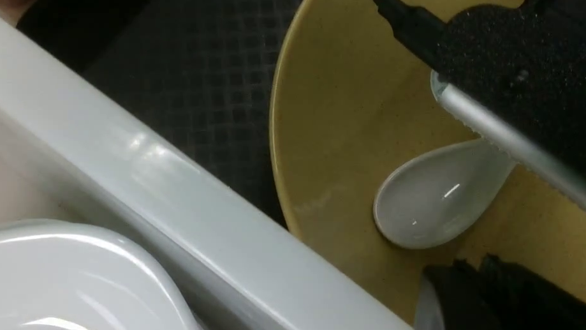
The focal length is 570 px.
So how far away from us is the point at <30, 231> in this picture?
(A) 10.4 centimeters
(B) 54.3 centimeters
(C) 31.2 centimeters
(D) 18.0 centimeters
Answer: (D)
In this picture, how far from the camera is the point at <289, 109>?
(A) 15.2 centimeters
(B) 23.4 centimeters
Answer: (B)
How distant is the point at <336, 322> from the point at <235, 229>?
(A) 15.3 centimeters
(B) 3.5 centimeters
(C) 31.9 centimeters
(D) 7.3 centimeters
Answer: (B)
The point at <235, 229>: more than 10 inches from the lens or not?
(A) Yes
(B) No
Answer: (B)
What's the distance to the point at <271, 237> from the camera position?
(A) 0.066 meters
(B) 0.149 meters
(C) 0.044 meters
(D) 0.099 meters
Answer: (B)
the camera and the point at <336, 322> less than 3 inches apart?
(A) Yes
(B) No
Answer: (B)
